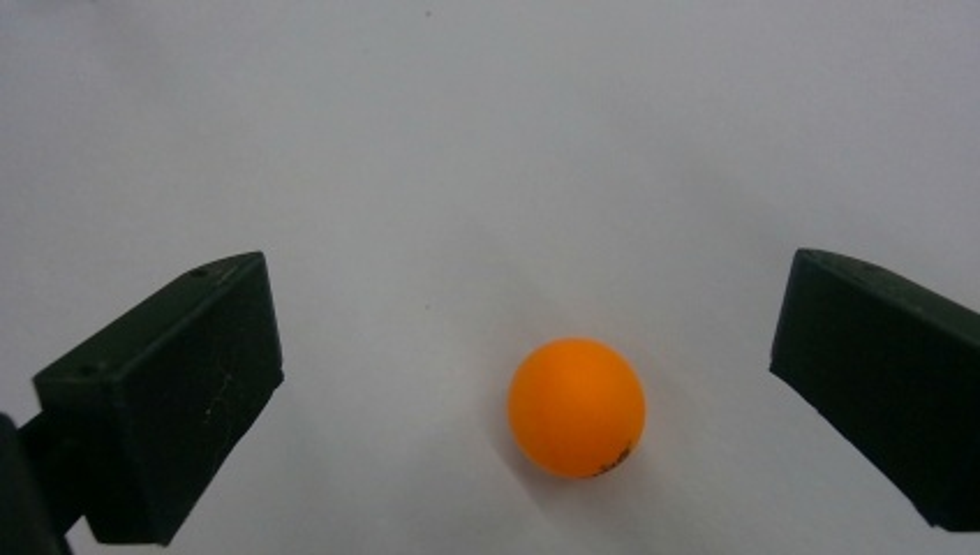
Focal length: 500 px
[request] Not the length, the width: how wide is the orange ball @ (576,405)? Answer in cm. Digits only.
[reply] 3.6
